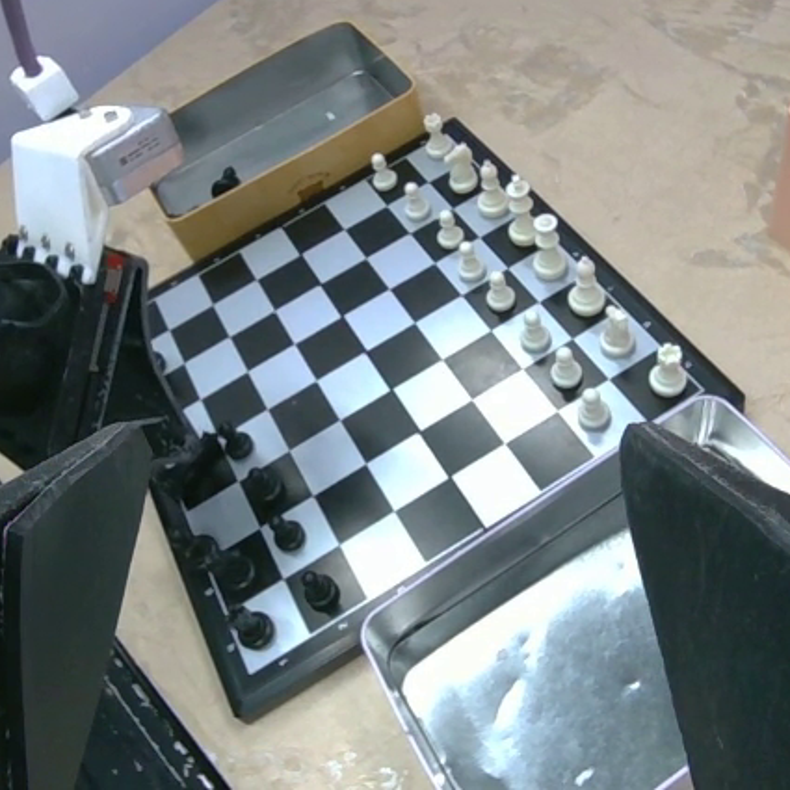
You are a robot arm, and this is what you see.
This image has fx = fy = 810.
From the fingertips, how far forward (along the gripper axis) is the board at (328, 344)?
22 centimeters

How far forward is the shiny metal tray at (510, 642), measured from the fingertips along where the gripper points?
4 centimeters

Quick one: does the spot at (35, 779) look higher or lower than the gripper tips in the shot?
Lower

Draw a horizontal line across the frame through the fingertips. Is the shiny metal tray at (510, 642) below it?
Yes

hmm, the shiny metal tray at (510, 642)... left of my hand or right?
Right

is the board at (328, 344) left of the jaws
Yes

